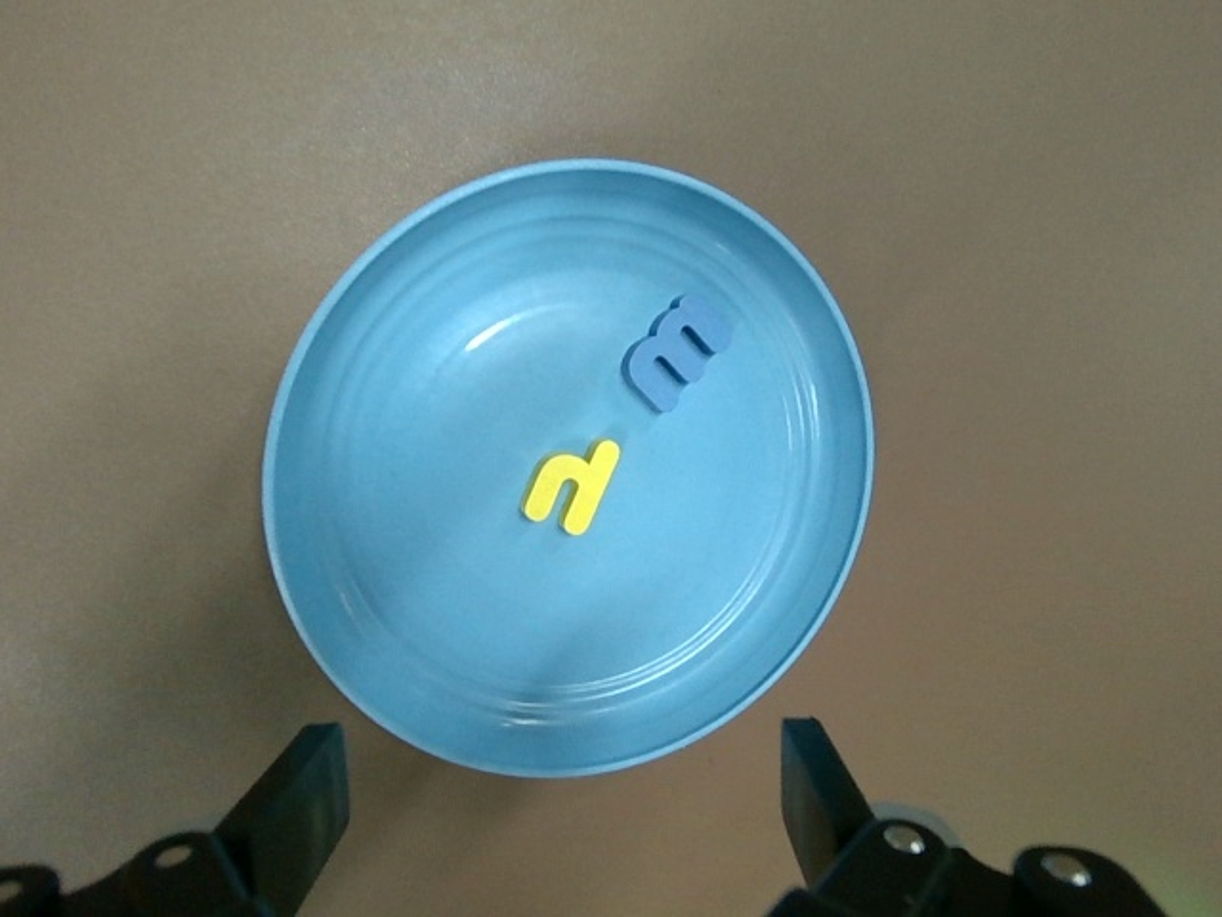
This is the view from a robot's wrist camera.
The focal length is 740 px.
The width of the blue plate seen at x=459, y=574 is 19.3 centimetres.
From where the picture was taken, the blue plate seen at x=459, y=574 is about 24.3 centimetres away.
